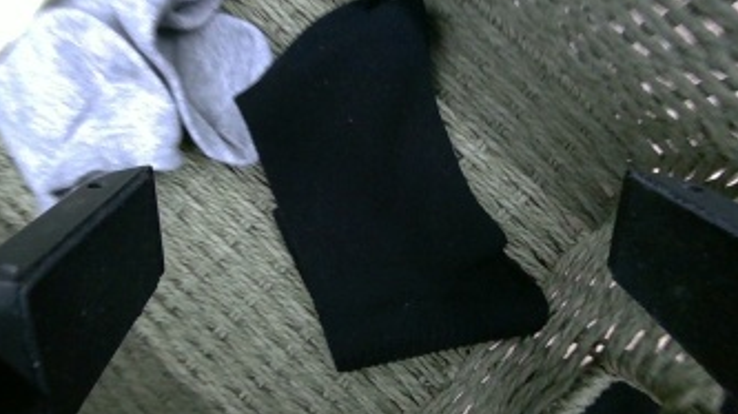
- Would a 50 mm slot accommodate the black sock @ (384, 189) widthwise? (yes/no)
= no
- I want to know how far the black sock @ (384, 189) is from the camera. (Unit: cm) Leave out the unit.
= 19.1
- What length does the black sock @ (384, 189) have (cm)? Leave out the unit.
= 13.9
